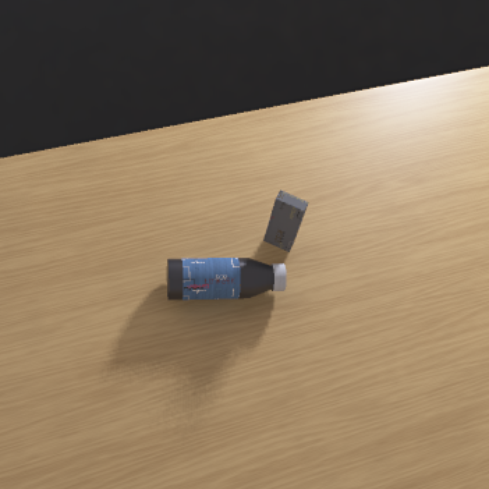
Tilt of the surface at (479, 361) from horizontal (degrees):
0
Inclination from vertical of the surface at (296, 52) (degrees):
0
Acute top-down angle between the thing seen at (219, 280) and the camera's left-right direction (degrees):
5
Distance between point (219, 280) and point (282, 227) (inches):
3.9
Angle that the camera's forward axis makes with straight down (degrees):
31
